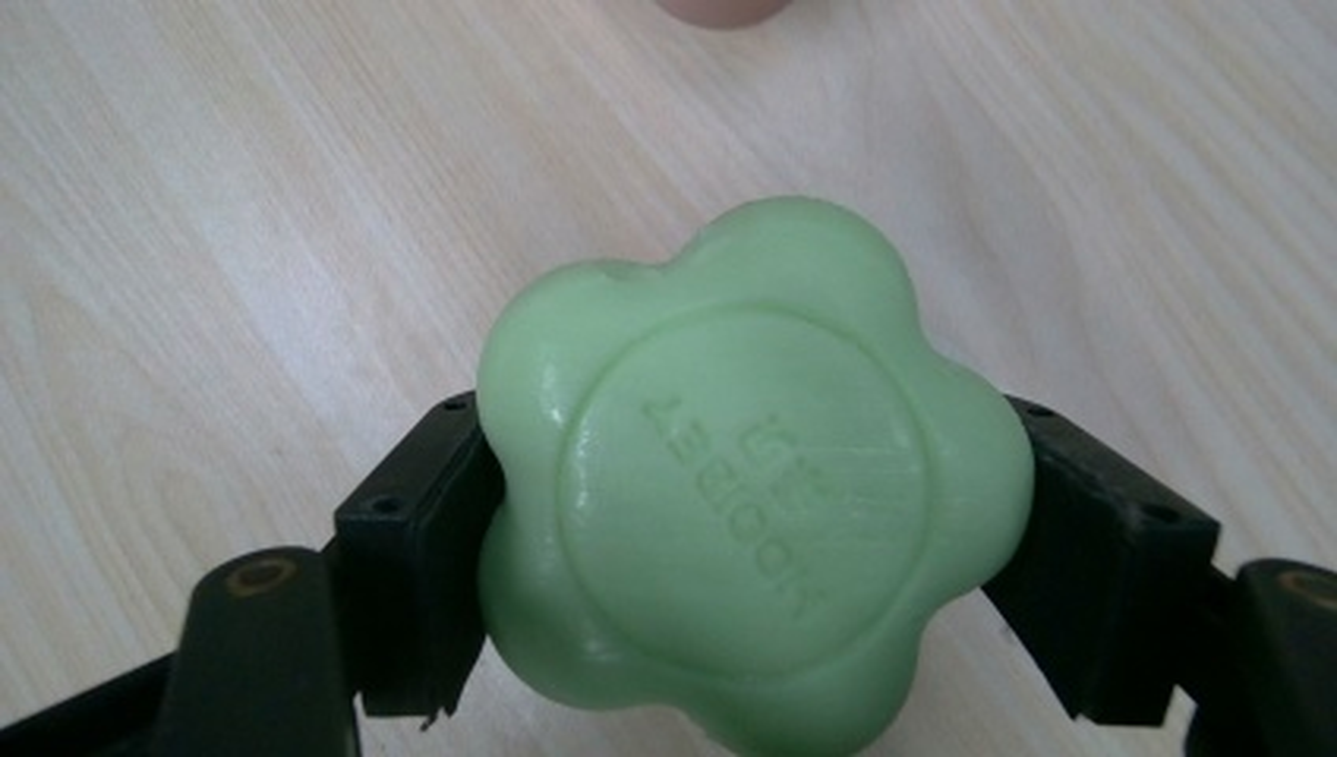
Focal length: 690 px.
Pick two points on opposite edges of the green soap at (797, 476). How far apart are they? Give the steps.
Physical span ≈ 5.8 cm
Endpoints: (506, 476), (1029, 476)
Span in pixels = 1029 - 506 = 523 px
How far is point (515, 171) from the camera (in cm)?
15.3
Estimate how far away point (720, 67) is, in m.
0.153
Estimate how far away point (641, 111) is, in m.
0.153
